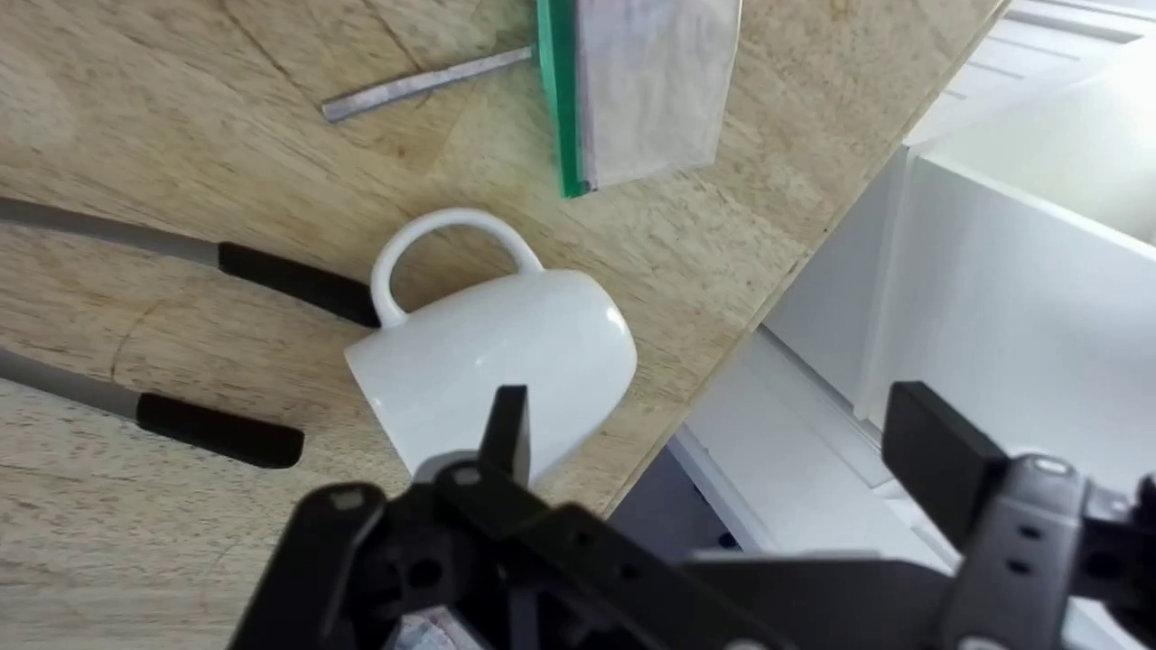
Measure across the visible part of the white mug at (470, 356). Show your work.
Real size ≈ 11.0 cm
Edges: (372, 294), (591, 433)
Apparent size = √((591 − 372)² + (433 − 294)²) = 259 px
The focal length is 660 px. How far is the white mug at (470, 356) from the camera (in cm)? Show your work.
Depth = focal length × real size / apparent size = 660 × 11.0 / 259 = 28.0 cm
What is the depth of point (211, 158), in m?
0.248
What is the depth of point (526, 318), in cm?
27.4
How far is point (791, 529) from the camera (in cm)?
61.4
